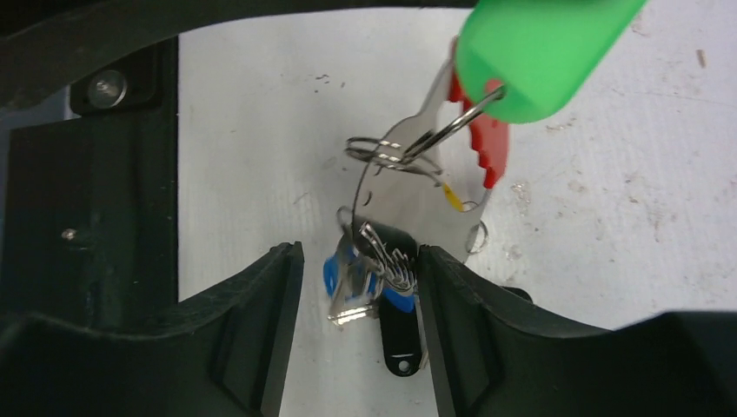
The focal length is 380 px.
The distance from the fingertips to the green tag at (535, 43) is 104 mm.
